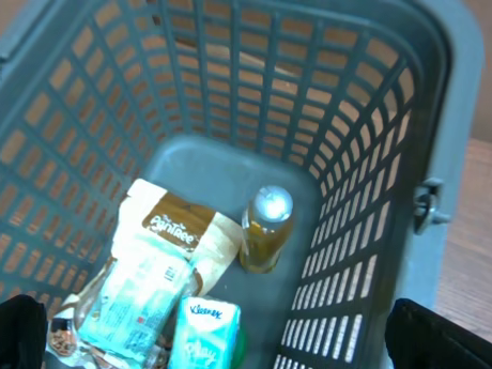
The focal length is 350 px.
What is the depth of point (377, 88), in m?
0.281
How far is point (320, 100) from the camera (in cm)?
33.3
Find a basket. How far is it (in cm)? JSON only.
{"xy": [215, 97], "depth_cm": 39.8}
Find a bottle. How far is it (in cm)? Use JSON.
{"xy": [267, 214], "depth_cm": 26.8}
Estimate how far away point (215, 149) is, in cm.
47.6
